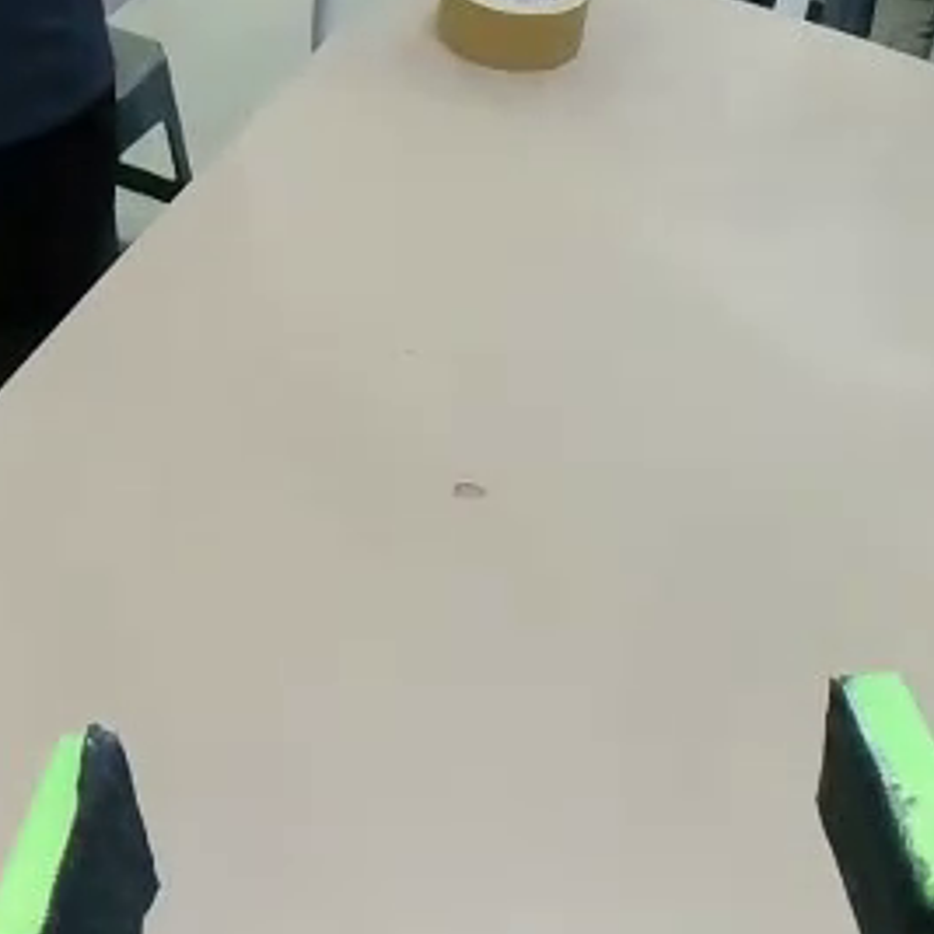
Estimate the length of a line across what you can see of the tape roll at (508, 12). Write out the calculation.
Actual span ≈ 10.9 cm
Edge pixels: (435, 12), (585, 12)
Apparent span = 585 - 435 = 150 px
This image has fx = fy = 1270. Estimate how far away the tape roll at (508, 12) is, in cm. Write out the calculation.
Depth = focal length × actual span / apparent span = 1270 × 10.9 / 150 = 92.3 cm
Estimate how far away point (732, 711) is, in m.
0.535
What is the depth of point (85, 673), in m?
0.527
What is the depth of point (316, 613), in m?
0.559
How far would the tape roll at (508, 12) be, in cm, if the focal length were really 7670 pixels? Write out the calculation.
Depth = focal length × actual span / apparent span = 7670 × 10.9 / 150 = 557.4 cm
